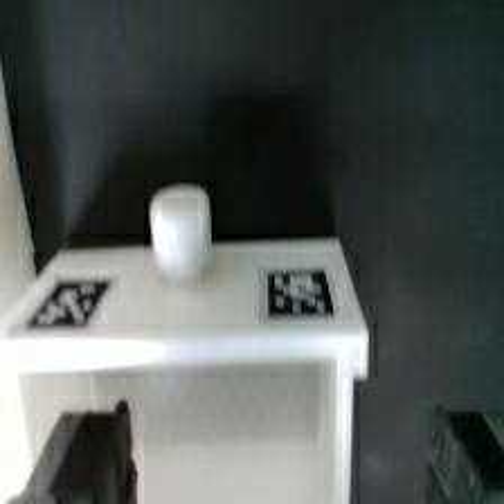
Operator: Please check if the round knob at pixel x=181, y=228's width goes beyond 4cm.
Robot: No.
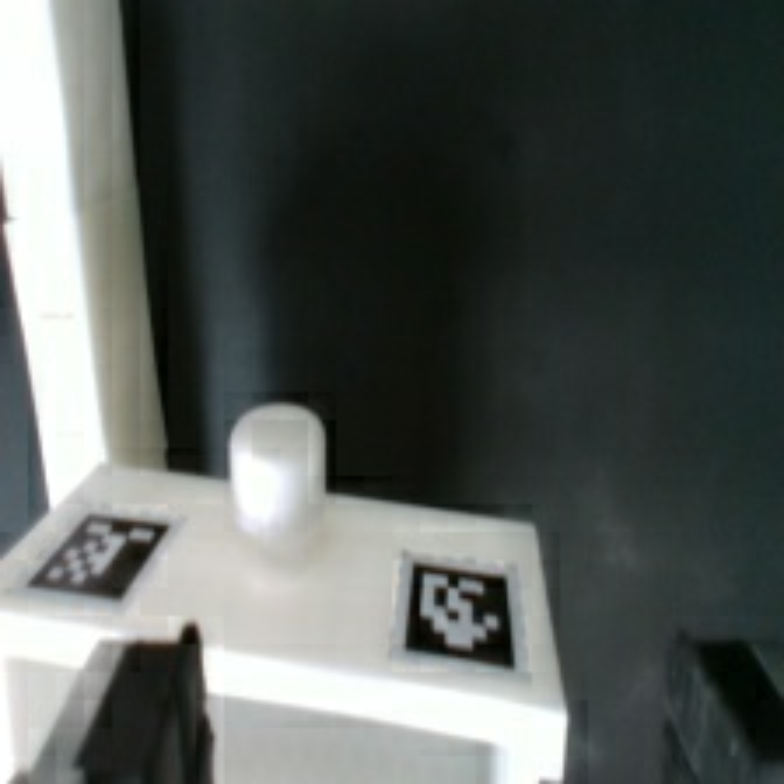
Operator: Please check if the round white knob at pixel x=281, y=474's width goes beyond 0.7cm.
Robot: Yes.
